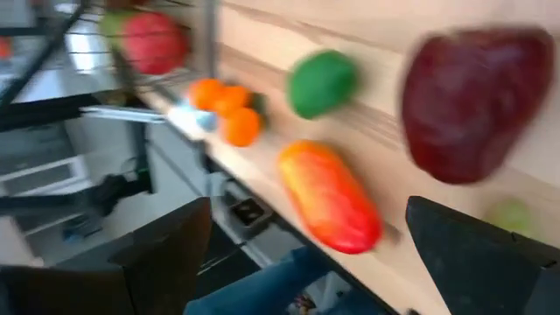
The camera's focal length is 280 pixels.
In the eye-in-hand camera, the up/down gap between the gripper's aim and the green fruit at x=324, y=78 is four centimetres up.
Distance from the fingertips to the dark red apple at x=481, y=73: ten centimetres.
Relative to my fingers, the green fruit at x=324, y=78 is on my right.
